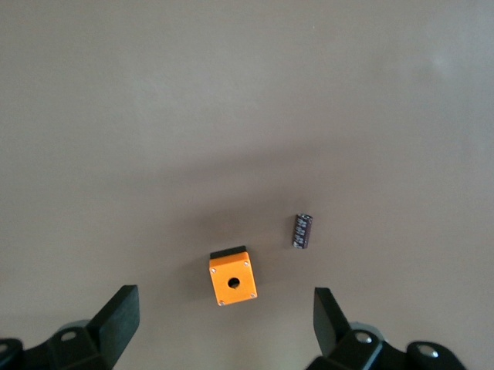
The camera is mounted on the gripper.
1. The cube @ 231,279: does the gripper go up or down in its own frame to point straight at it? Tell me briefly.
Shift down.
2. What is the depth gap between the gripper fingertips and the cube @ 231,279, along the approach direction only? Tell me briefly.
About 371 mm, forward only.
